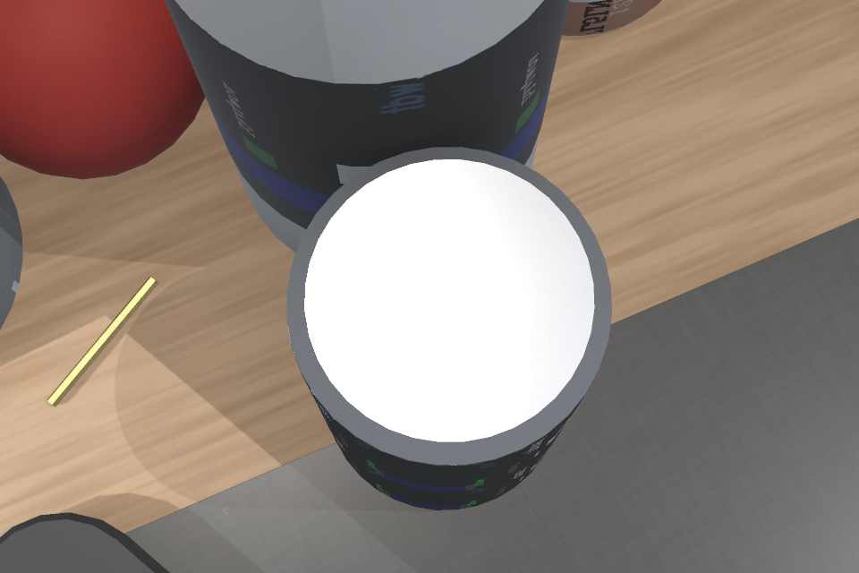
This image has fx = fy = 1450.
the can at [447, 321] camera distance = 11 inches
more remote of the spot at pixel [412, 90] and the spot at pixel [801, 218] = the spot at pixel [801, 218]
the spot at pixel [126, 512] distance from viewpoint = 16 inches
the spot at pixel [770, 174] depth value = 17 inches
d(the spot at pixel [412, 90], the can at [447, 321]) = 2 inches
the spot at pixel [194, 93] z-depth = 15 inches
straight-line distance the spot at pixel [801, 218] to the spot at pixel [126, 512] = 8 inches
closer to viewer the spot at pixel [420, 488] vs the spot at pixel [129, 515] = the spot at pixel [420, 488]
